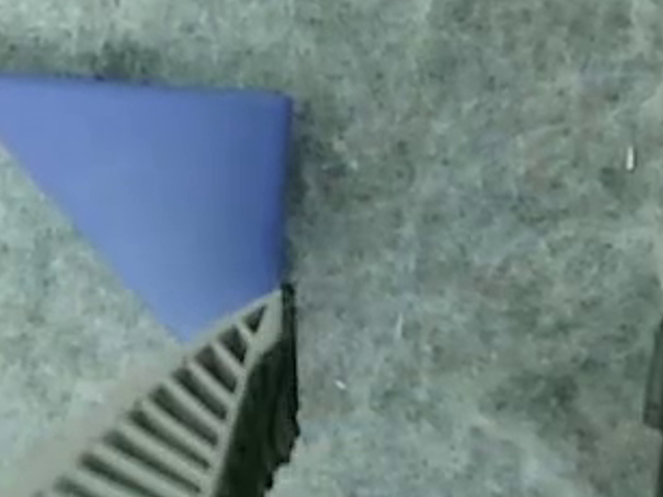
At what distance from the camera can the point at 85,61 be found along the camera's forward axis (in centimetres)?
14.5

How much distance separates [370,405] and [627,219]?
0.05 meters

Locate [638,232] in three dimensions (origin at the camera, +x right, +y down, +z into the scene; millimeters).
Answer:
(47, -2, 147)

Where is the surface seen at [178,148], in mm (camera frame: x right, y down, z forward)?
(-21, -14, 136)

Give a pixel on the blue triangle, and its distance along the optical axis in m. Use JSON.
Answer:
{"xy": [154, 176], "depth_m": 0.137}

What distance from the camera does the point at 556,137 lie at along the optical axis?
0.14 meters

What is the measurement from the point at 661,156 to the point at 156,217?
7.5 cm

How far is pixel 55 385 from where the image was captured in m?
0.15

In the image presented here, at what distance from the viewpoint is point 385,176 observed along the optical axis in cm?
14.6

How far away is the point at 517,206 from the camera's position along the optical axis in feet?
0.48

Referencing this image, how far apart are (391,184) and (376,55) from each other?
0.02m

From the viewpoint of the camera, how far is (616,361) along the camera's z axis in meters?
0.15

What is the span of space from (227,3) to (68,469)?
0.248 feet

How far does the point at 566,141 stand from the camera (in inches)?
5.71

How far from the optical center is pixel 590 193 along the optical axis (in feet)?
0.48
